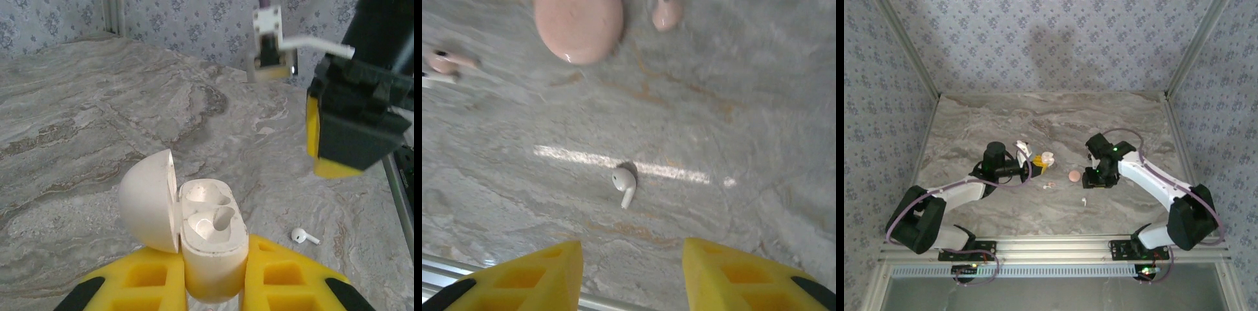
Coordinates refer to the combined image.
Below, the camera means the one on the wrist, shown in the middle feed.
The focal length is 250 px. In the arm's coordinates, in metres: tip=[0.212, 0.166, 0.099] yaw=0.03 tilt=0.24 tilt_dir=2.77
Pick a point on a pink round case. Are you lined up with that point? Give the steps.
Pink round case: at (579, 29)
Going straight down, the gripper lands at: (659, 163)
Error right in the image ≈ -0.041 m
Error up in the image ≈ 0.083 m
Image right, in the arm's axes = (cos(yaw), sin(yaw)) = (cos(0.03), sin(0.03)) = (1.000, 0.030)
Image up, in the arm's axes = (-sin(yaw), cos(yaw)) = (-0.030, 1.000)
Move = error right × image right + error up × image up = -0.041 × (1.000, 0.030) + 0.083 × (-0.030, 1.000) = (-0.043, 0.082) m
Target = tip + move = (0.212, 0.166) + (-0.043, 0.082) = (0.169, 0.248) m
Distance to move = √((-0.043)² + 0.082²) = 0.093 m
Lined up (within 0.02 m)? 0.093 ≥ 0.02, so no
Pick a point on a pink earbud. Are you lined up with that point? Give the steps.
Pink earbud: at (667, 14)
Going straight down, the gripper lands at: (659, 163)
Error right in the image ≈ 0.005 m
Error up in the image ≈ 0.089 m
Image right, in the arm's axes = (cos(yaw), sin(yaw)) = (cos(0.03), sin(0.03)) = (1.000, 0.030)
Image up, in the arm's axes = (-sin(yaw), cos(yaw)) = (-0.030, 1.000)
Move = error right × image right + error up × image up = 0.005 × (1.000, 0.030) + 0.089 × (-0.030, 1.000) = (0.002, 0.089) m
Target = tip + move = (0.212, 0.166) + (0.002, 0.089) = (0.214, 0.255) m
Distance to move = √(0.002² + 0.089²) = 0.089 m
Lined up (within 0.02 m)? 0.089 ≥ 0.02, so no
